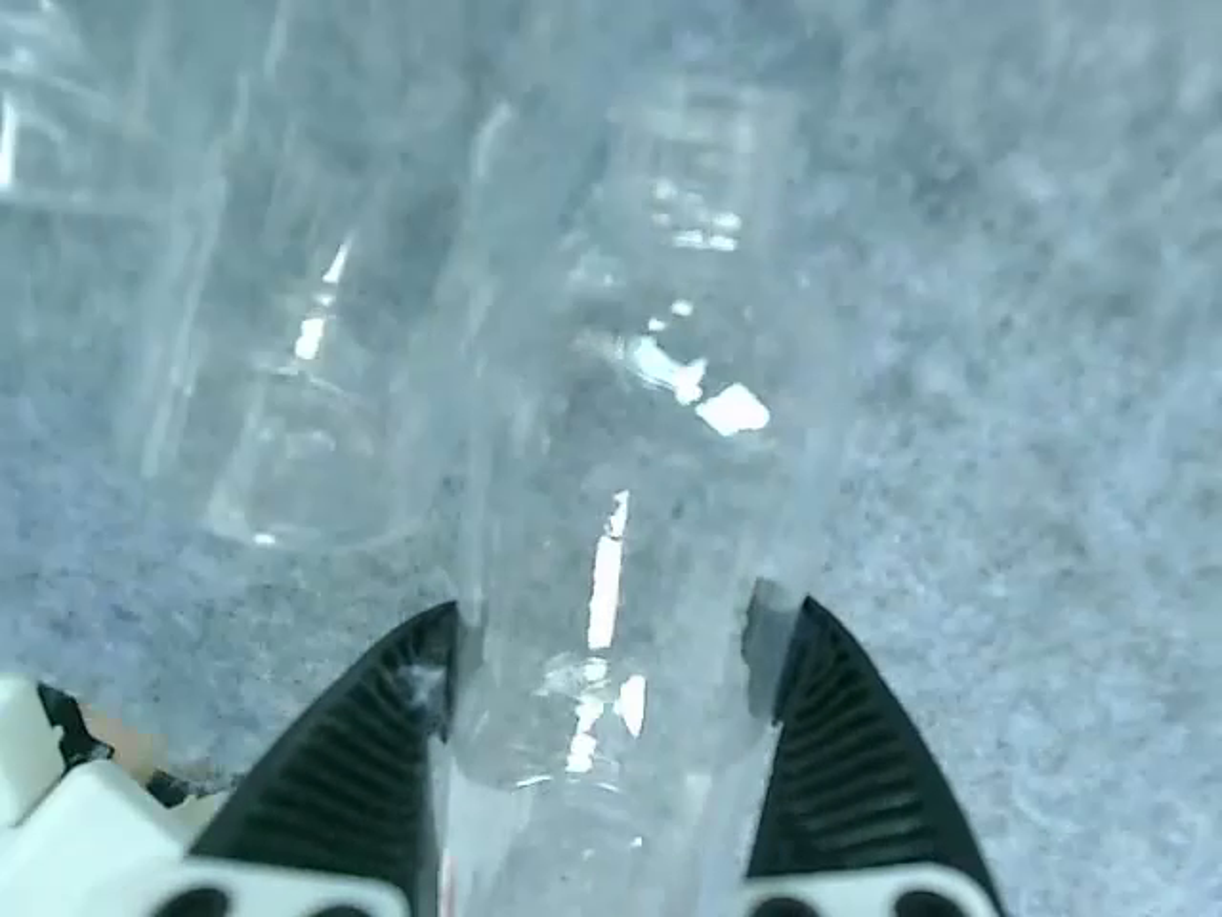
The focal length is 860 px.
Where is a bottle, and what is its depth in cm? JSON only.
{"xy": [659, 377], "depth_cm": 12.0}
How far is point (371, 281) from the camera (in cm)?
12.7
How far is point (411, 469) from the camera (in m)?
0.141
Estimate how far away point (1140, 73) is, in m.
0.104
